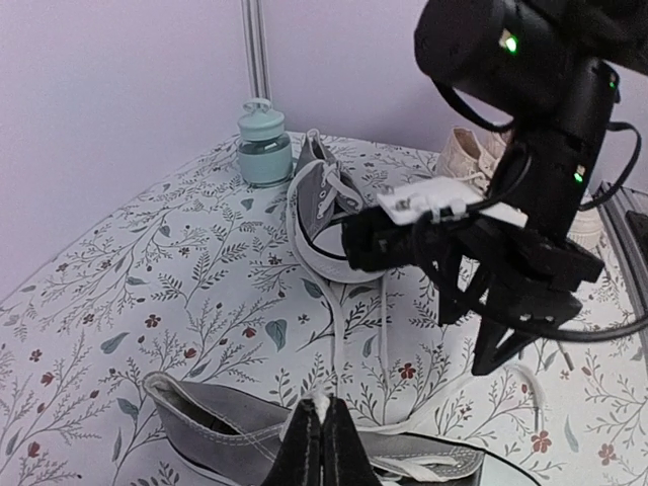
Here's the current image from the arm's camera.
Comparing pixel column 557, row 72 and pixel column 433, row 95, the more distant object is pixel column 433, row 95.
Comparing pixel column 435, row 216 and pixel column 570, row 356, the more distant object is pixel column 570, row 356.
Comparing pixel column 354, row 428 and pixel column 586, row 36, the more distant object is pixel column 586, row 36.
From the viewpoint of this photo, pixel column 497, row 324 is 170 mm away.
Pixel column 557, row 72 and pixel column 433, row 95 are 505 mm apart.
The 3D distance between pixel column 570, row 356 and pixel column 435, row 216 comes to 227 mm.
